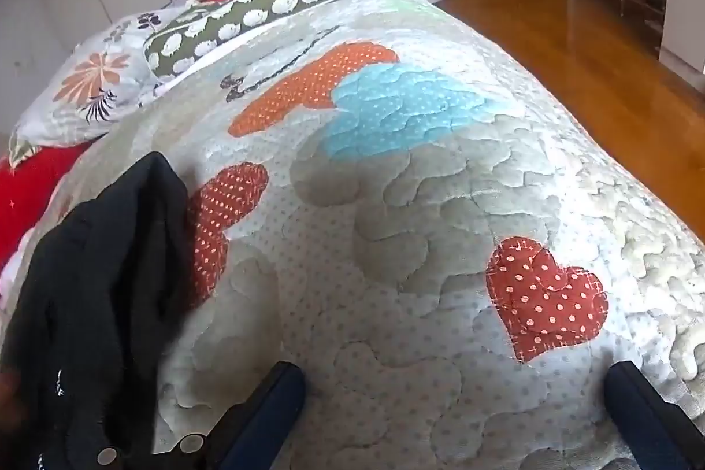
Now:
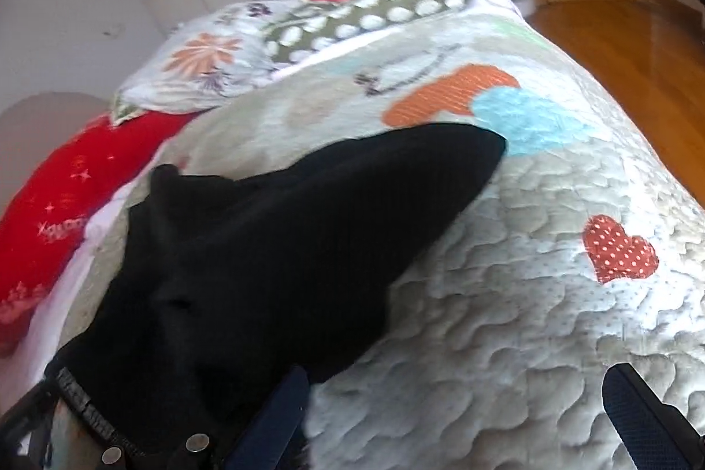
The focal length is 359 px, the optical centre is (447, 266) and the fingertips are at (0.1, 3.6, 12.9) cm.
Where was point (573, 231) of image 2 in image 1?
[470, 271]
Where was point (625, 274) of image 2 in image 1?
[559, 340]
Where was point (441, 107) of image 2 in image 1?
[298, 102]
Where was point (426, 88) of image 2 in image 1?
[286, 80]
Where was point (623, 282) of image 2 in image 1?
[559, 353]
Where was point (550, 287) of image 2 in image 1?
[433, 373]
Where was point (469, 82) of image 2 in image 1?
[337, 65]
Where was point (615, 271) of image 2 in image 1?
[543, 336]
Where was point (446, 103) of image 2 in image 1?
[304, 96]
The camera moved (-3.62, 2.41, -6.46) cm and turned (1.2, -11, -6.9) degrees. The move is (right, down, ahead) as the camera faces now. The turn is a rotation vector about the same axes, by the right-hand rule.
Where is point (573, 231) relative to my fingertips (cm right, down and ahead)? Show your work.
Match in image 1: (470, 271)
Lens distortion: small
Without the rotation = (470, 271) rotated by (-1.2, 11, 6.9) degrees = (540, 286)
Parallax in y = 286 − 231 = 55 px
Pixels from centre = 286 − 266 = 20 px
Depth = (focal length × move down − pixels from centre × move ahead) ÷ parallax = (359 × 2.41 − 20 × (-6.46)) ÷ 55 = (865.19 − (-129.2)) ÷ 55 = 994.39 ÷ 55 = 18.1 cm
Right of the camera ≈ 6.6 cm
Down from the camera ≈ -1.9 cm
Offset = (right, down, depth) − fingertips = (6.6, -1.9, 18.1) − (0.1, 3.6, 12.9) = (6.5, -5.5, 5.2) cm
Between the fingers? no
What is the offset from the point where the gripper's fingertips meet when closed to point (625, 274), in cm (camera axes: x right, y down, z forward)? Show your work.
Match in image 1: (559, 340)
Lens distortion: large, but it has little effect on this depth
Without the rotation = (559, 340) rotated by (-1.2, 11, 6.9) degrees = (630, 373)
Parallax in y = 373 − 274 = 99 px
Pixels from centre = 373 − 266 = 107 px
Depth = (focal length × move down − pixels from centre × move ahead) ÷ parallax = (359 × 2.41 − 107 × (-6.46)) ÷ 99 = (865.19 − (-691.22)) ÷ 99 = 1556.41 ÷ 99 = 15.7 cm
Right of the camera ≈ 8.5 cm
Down from the camera ≈ 0.4 cm
Offset = (right, down, depth) − fingertips = (8.5, 0.4, 15.7) − (0.1, 3.6, 12.9) = (8.4, -3.2, 2.8) cm
Between the fingers? no
